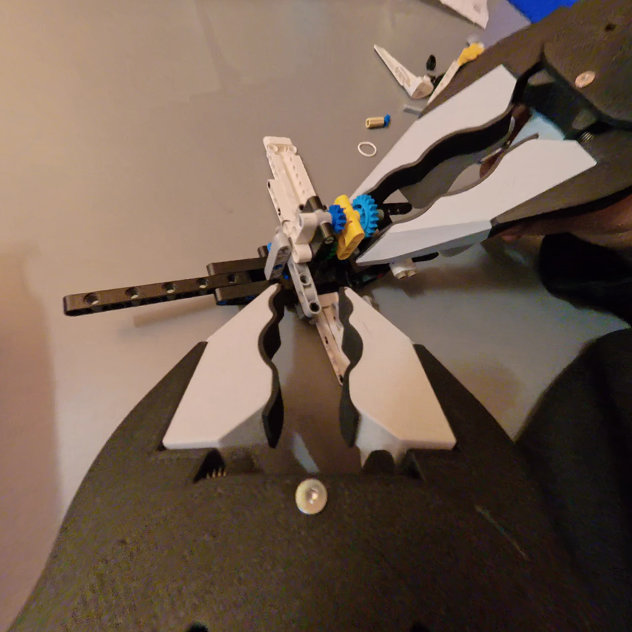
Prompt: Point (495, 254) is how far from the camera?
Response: roughly 0.221 metres

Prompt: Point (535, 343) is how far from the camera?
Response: roughly 0.196 metres

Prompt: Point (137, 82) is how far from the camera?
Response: roughly 0.214 metres

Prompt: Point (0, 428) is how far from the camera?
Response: roughly 0.124 metres

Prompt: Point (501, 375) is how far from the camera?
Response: roughly 0.182 metres

